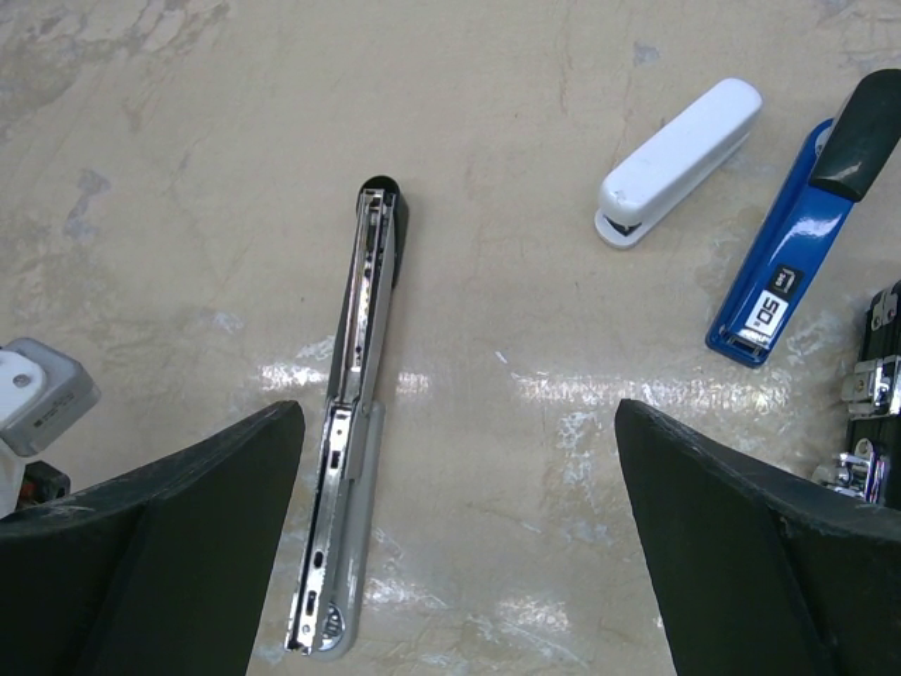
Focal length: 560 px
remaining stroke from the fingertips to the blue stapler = 15.3cm.
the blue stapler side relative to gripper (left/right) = Right.
